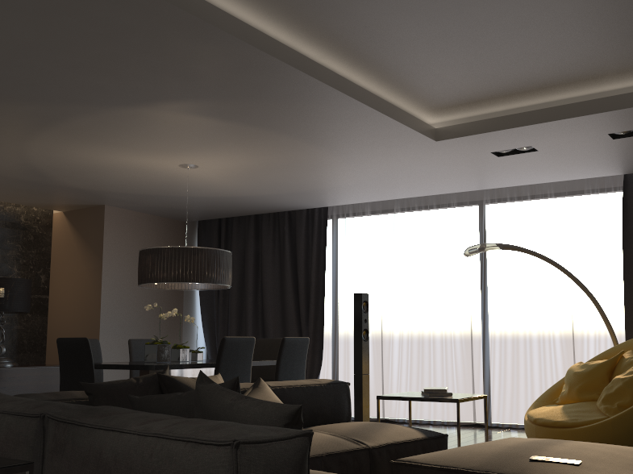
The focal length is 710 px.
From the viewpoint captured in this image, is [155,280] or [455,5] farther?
[155,280]

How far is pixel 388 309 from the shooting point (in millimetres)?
8272

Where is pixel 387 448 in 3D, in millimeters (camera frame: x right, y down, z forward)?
(371, 1108, 3673)

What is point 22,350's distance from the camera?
8413 mm

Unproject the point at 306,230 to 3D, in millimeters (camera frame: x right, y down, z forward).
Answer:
(-113, -83, 8765)

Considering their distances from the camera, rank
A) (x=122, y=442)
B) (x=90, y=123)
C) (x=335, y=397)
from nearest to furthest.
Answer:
(x=122, y=442) → (x=335, y=397) → (x=90, y=123)

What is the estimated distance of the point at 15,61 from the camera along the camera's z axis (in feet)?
13.7

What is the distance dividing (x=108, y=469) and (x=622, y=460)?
2046 mm

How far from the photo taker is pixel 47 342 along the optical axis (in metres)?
8.66

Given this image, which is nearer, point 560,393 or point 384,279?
point 560,393

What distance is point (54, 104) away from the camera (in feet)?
16.0

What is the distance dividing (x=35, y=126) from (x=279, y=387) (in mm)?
2743

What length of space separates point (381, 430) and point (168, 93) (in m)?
2.48

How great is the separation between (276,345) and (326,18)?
3895 mm

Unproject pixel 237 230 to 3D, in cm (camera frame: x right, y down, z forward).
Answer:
(-101, -8, 927)

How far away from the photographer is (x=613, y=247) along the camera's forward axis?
23.0 feet

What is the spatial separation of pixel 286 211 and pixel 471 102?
400cm

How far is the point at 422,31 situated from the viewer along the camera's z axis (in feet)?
13.4

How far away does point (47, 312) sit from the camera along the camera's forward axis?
871 cm

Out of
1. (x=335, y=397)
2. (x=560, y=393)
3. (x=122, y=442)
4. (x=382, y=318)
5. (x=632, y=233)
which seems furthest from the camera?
(x=382, y=318)

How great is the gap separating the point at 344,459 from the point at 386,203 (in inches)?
207

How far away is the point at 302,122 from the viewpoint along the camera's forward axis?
519cm

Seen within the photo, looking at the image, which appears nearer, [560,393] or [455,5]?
[455,5]
